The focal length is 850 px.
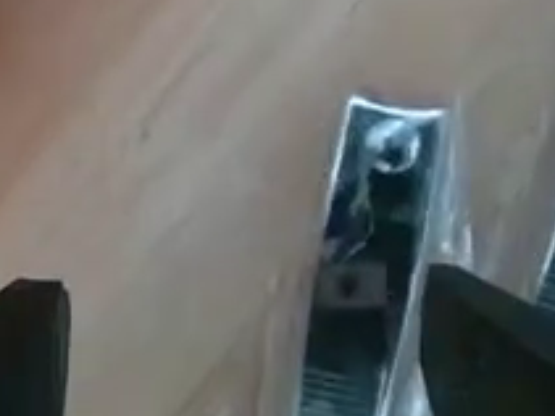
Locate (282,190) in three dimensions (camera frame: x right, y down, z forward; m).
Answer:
(0.000, -0.003, 0.151)

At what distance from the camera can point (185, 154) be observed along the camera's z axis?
5.99 inches

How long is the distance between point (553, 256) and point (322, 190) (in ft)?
0.12

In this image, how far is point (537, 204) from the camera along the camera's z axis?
0.15m

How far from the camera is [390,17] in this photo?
152 millimetres

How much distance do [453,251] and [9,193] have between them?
0.08 meters

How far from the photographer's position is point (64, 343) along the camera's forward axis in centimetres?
9.6

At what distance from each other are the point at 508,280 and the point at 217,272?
4.9 centimetres

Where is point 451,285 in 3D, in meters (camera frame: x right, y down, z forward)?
(0.020, 0.009, 0.103)

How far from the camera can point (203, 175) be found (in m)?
0.15

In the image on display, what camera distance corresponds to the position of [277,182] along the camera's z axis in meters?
0.15

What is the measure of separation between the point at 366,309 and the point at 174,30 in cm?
6.0

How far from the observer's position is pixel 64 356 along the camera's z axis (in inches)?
3.80

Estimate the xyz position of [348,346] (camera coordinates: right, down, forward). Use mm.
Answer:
(11, 23, 147)

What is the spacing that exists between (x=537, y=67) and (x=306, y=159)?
1.65 inches

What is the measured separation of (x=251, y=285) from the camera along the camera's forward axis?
0.15m

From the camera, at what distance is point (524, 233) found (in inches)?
5.86
